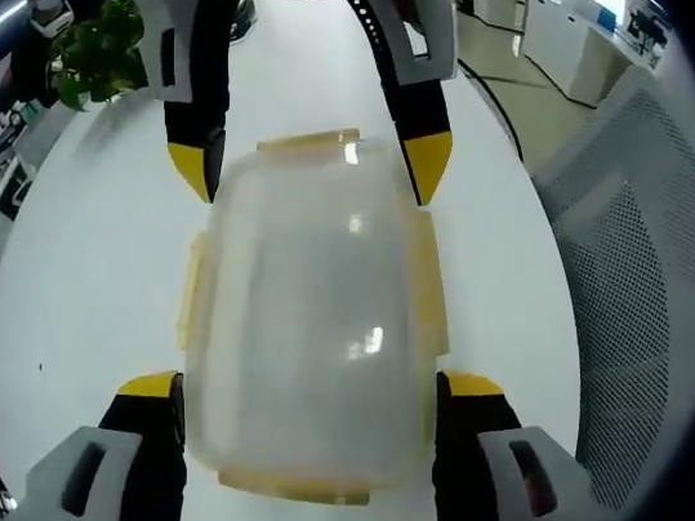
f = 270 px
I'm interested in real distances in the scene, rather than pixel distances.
| d(pixel (143, 321), pixel (123, 164)) | 28.4 cm. |
| pixel (226, 151) depth | 26.5 cm. |
| straight-line distance pixel (516, 178) to pixel (517, 217) | 4.5 cm. |
| pixel (143, 321) or pixel (123, 164) farther away | Pixel (123, 164). |
| distance camera to pixel (517, 217) | 19.6 cm. |
| pixel (374, 26) z-depth | 6.9 cm. |
| further back: pixel (489, 351) or pixel (516, 178) | Pixel (516, 178). |
| real distance pixel (489, 351) to pixel (226, 151) | 31.2 cm. |
